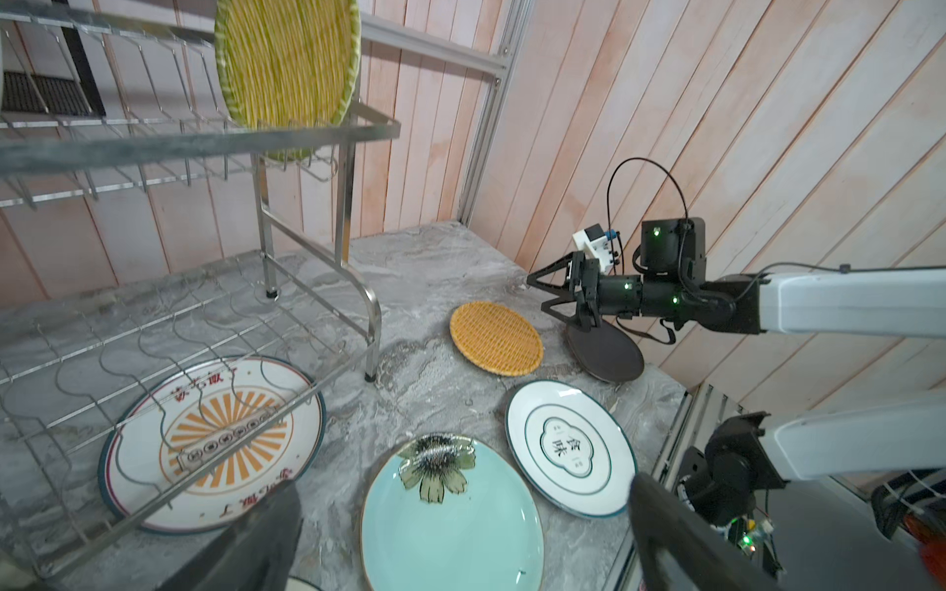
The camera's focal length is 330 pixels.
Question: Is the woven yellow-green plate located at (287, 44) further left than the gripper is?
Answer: Yep.

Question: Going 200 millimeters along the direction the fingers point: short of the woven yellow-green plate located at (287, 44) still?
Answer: Yep.

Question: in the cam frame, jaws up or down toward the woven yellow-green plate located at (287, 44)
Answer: up

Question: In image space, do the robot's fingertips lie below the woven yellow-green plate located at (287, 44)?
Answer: Yep.

